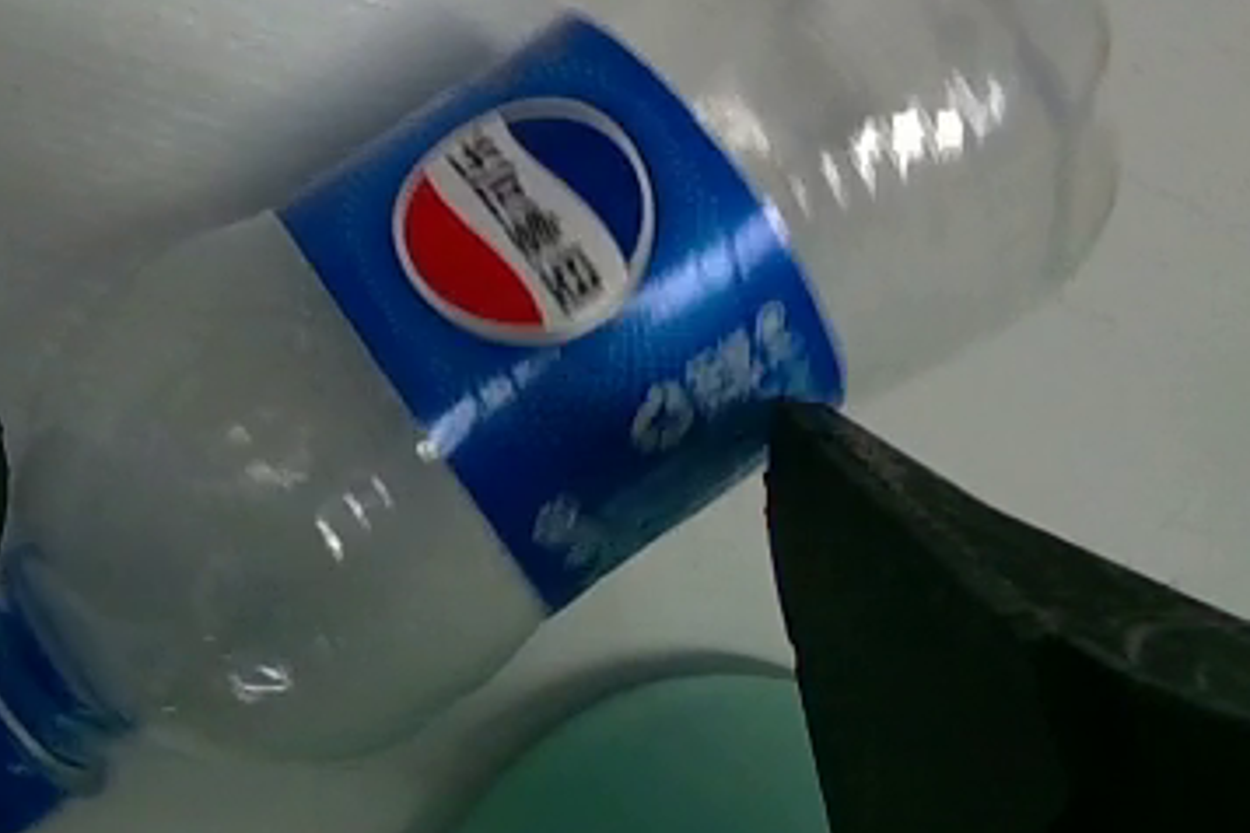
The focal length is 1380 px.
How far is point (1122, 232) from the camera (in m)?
0.221
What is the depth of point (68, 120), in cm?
17.2
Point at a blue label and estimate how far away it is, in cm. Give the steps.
Position in the image: (561, 271)
Edges: (435, 106), (715, 491)
Apparent span = √((715 − 435)² + (491 − 106)²) = 476 px
Physical span ≈ 5.3 cm
Distance = focal length × physical span ÷ apparent span = 1380 × 5.3 ÷ 476 = 15.4 cm
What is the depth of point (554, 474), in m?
0.144
